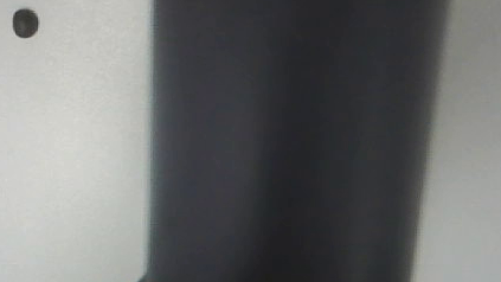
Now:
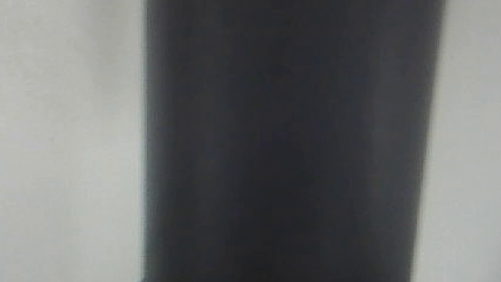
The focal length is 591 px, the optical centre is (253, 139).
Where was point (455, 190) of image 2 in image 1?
out of view
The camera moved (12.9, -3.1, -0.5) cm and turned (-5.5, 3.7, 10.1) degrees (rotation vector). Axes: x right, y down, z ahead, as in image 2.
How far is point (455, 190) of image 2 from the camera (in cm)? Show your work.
In image 1: out of view, so can't triangulate
Depth ≈ 24.6 cm
